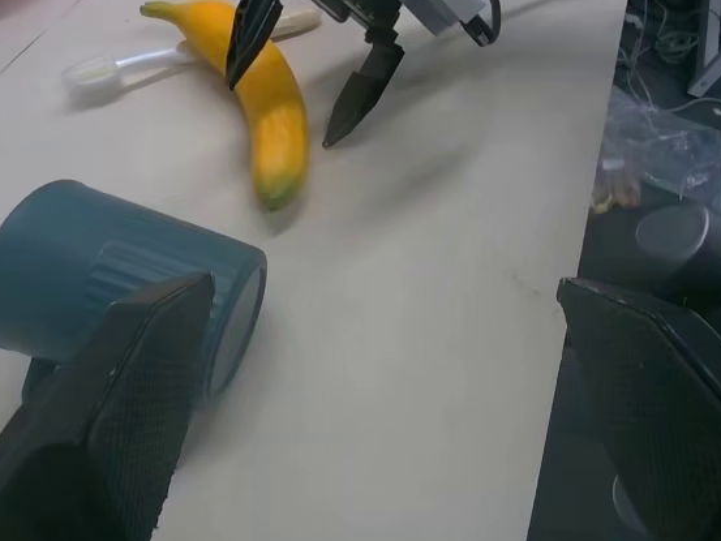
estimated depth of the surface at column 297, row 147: 30.5 cm
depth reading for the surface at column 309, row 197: 30.3 cm
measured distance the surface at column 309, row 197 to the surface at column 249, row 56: 8.5 cm
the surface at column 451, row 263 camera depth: 29.1 cm
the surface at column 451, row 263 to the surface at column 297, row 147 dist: 11.3 cm
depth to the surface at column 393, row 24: 29.9 cm
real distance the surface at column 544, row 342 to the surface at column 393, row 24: 20.1 cm
